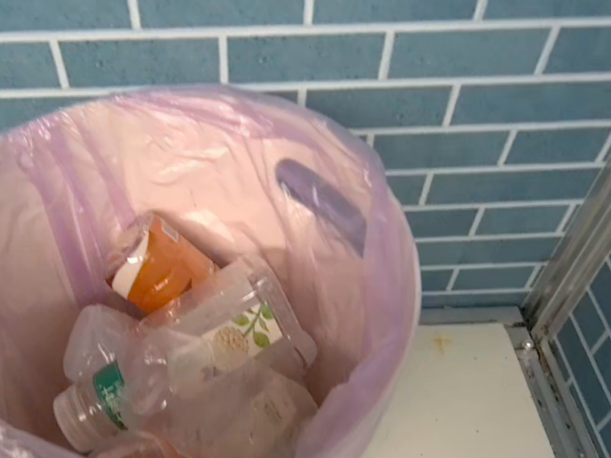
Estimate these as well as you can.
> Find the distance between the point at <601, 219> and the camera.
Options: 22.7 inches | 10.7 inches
22.7 inches
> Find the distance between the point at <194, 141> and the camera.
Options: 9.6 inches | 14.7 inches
14.7 inches
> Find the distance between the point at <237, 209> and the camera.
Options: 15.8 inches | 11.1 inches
15.8 inches
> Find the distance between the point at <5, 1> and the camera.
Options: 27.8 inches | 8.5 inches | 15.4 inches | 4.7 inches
15.4 inches
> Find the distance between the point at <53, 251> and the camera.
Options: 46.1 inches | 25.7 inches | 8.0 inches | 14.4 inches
14.4 inches
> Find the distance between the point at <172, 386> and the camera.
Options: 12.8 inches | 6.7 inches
12.8 inches
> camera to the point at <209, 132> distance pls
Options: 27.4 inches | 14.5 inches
14.5 inches
